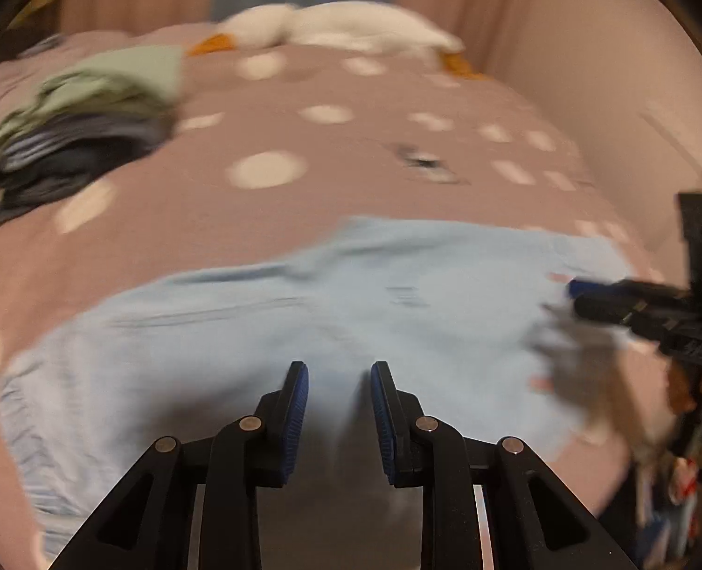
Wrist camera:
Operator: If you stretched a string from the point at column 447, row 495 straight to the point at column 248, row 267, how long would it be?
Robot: Estimated: 6.6 inches.
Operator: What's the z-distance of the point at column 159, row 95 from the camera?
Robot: 7.9 inches, roughly.
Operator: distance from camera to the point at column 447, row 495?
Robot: Depth: 2.0 inches.
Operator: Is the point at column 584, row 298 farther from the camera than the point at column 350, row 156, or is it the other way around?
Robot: The point at column 350, row 156, by depth.
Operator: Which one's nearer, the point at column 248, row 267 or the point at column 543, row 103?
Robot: The point at column 248, row 267 sits closer.
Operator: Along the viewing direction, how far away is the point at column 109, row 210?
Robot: Roughly 7.4 inches from the viewpoint.
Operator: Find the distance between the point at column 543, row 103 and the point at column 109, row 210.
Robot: They're about 67.6 inches apart.
